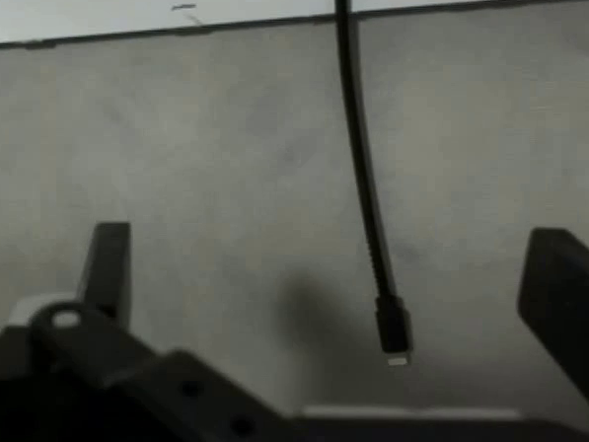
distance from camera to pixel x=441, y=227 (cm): 24.9
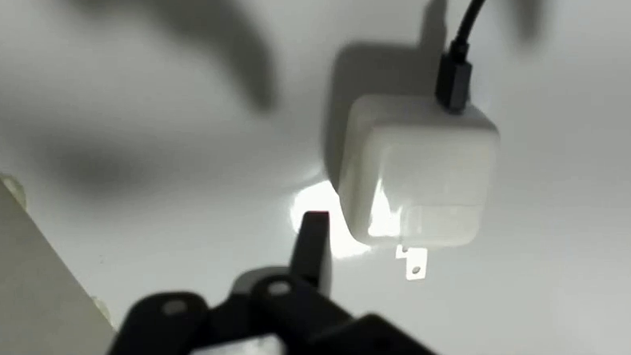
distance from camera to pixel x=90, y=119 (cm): 18.6
